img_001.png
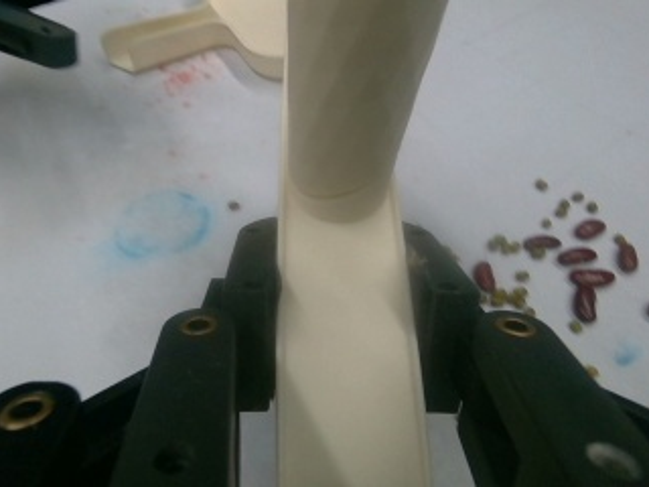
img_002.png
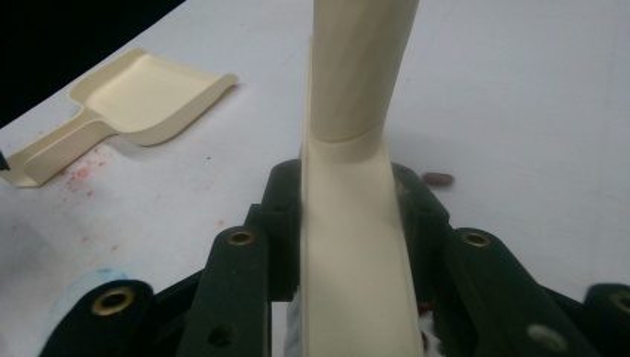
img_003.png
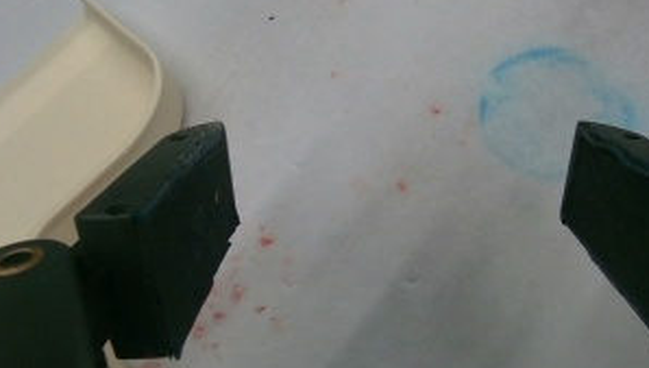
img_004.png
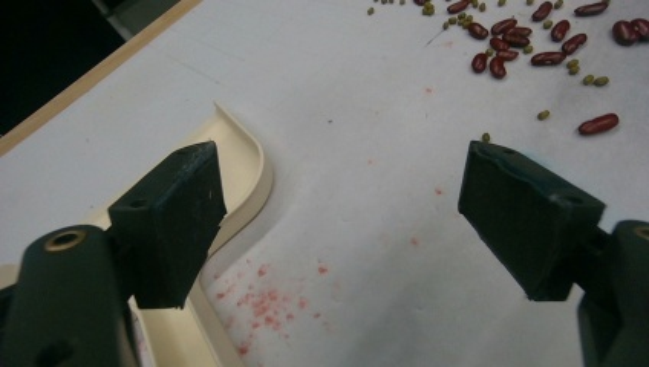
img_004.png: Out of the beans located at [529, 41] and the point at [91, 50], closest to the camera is the beans located at [529, 41].
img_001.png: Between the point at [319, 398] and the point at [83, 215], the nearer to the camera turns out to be the point at [319, 398].
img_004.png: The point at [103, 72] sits 40.0 cm from the camera.
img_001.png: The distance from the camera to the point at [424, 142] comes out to 25.0 cm.
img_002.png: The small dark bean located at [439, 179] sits 18.2 cm from the camera.
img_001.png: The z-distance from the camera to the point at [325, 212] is 10.2 cm.
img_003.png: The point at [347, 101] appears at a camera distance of 16.7 cm.
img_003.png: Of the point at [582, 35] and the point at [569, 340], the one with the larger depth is the point at [582, 35].
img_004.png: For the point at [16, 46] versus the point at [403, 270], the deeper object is the point at [16, 46].
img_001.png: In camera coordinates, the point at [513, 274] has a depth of 19.8 cm.
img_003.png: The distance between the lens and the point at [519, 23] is 16.0 cm.
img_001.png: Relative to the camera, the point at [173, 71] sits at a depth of 30.2 cm.
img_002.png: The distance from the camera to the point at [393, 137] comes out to 21.1 cm.
